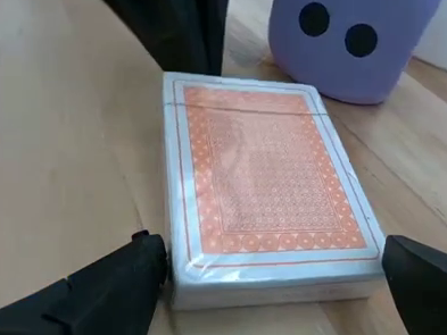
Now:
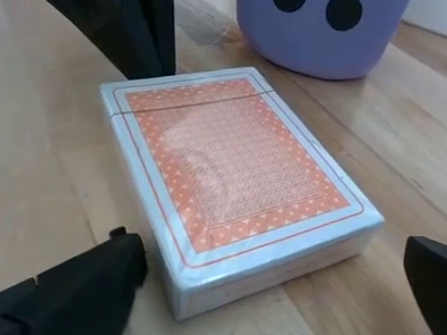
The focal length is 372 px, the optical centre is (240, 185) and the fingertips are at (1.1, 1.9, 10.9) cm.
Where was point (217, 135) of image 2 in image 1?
[257, 145]
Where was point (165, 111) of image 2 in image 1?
[215, 111]
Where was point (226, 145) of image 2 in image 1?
[264, 158]
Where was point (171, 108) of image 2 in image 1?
[220, 108]
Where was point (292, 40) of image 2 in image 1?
[316, 62]
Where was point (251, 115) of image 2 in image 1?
[297, 134]
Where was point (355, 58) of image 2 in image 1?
[371, 84]
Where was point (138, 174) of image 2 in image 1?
[172, 164]
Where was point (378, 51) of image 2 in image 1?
[391, 79]
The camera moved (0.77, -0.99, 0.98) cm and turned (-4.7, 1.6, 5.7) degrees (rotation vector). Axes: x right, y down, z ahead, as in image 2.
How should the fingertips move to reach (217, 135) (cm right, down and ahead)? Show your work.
In image 1: (257, 145)
Lens distortion: small
Without the rotation = (257, 145) rotated by (4.7, -1.6, -5.7) degrees = (241, 113)
Disparity in x = 241 - 217 = 24 px
Pixels from centre = 241 - 240 = 1 px
Depth = (focal length · move right - pixels from centre · move ahead) / disparity = (372 · 0.77 - 1 · 0.98) / 24 = (286.44 - 0.98) / 24 = 285.46 / 24 = 11.9 cm
Right of the camera = (x - centre x) · depth / focal length = (217 - 240) · 11.9 / 372 = -0.7 cm
Down from the camera = (y - centre y) · depth / focal length = (135 - 185) · 11.9 / 372 = -1.6 cm
From the fingertips = (right, down, depth) - fingertips = (-0.7, -1.6, 11.9) - (1.1, 1.9, 10.9) = (-1.8, -3.5, 1.0) cm
Would the fingertips close on that exact spot? no
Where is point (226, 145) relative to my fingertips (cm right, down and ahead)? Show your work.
In image 1: (264, 158)
Lens distortion: small
Without the rotation = (264, 158) rotated by (4.7, -1.6, -5.7) degrees = (249, 125)
Disparity in x = 249 - 226 = 23 px
Pixels from centre = 249 - 240 = 9 px
Depth = (focal length · move right - pixels from centre · move ahead) / disparity = (372 · 0.77 - 9 · 0.98) / 23 = (286.44 - 8.82) / 23 = 277.62 / 23 = 12.1 cm
Right of the camera = (x - centre x) · depth / focal length = (226 - 240) · 12.1 / 372 = -0.5 cm
Down from the camera = (y - centre y) · depth / focal length = (145 - 185) · 12.1 / 372 = -1.3 cm
From the fingertips = (right, down, depth) - fingertips = (-0.5, -1.3, 12.1) - (1.1, 1.9, 10.9) = (-1.6, -3.2, 1.2) cm
Would the fingertips close on that exact spot? no
